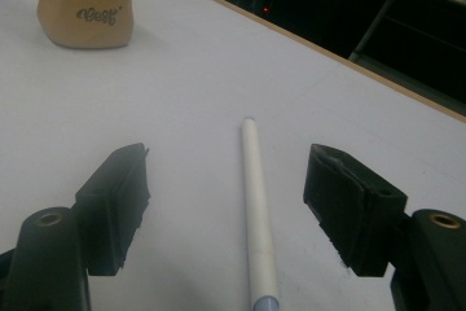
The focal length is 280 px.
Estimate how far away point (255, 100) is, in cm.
26.6
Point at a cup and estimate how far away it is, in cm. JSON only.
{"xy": [86, 21], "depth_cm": 24.2}
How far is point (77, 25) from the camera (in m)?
0.241
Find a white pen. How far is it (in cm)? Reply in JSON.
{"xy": [256, 209], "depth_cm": 15.9}
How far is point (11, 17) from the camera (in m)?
0.273
